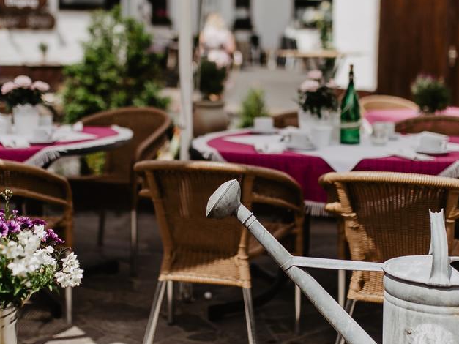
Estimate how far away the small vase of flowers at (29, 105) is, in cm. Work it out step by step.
Opposite edges: (26, 75), (26, 136)
Real size ≈ 34.6 cm
Size in pixels = 136 - 75 = 61 px
Focal length ≈ 810 px
Distance from the camera = focal length · real size / size in pixels = 810 · 34.6 / 61 = 459.4 cm
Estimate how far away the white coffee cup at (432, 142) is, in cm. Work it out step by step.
Opposite edges: (419, 142), (448, 142)
Real size ≈ 14.6 cm
Size in pixels = 448 - 419 = 29 px
Distance from the camera = focal length · real size / size in pixels = 810 · 14.6 / 29 = 407.8 cm
